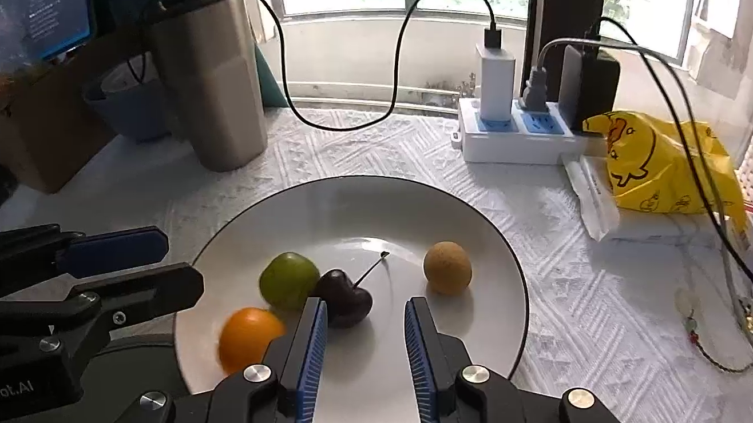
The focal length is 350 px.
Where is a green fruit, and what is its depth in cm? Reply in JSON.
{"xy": [287, 280], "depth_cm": 17.0}
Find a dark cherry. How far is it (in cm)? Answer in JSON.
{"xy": [344, 299], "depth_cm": 16.3}
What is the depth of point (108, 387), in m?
0.154
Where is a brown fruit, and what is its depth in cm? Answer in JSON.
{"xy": [447, 267], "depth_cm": 17.6}
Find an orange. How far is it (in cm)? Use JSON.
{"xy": [250, 337], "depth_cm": 14.6}
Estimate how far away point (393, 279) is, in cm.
19.6
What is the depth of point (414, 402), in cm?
14.2
